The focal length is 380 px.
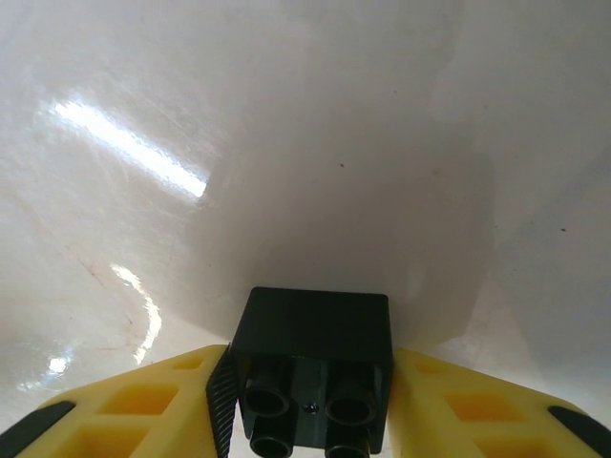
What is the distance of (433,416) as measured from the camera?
6.1 cm

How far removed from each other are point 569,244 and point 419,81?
44 mm

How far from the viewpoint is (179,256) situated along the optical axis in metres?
0.086

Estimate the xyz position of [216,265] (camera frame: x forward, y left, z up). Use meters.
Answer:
(0.086, 0.020, -0.008)

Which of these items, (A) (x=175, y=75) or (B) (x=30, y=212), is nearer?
(A) (x=175, y=75)

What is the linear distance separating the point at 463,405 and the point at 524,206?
0.039 metres

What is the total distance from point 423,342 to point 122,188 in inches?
3.01

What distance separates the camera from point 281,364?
0.251ft

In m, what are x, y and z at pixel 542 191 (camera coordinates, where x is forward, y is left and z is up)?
(0.067, -0.043, 0.007)

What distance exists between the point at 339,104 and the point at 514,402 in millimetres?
60

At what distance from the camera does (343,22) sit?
5.7cm

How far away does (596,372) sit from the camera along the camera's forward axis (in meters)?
0.087

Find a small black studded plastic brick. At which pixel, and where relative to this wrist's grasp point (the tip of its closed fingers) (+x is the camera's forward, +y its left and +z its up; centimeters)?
(312,334), offset (-1.6, -0.1, 1.2)

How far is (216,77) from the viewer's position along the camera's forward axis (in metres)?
0.064

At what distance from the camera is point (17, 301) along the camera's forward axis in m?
0.102

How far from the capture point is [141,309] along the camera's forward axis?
0.318 feet

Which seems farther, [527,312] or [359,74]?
[527,312]

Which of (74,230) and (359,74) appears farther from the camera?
(74,230)
